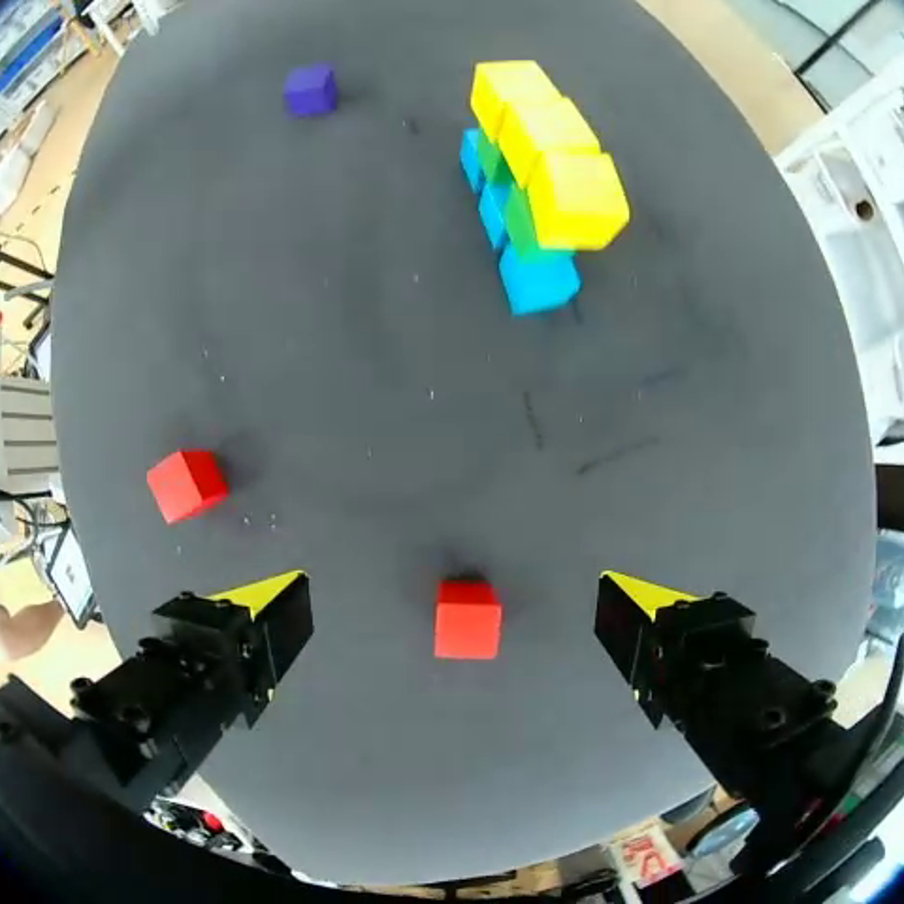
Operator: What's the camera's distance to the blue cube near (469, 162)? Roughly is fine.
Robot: 191 mm
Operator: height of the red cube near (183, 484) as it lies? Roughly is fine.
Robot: 31 mm
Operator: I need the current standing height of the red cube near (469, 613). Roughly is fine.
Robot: 32 mm
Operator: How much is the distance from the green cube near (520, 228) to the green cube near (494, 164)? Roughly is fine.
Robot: 40 mm
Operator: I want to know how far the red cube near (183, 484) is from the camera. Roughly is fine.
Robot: 163 mm
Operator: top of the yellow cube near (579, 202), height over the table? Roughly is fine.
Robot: 88 mm
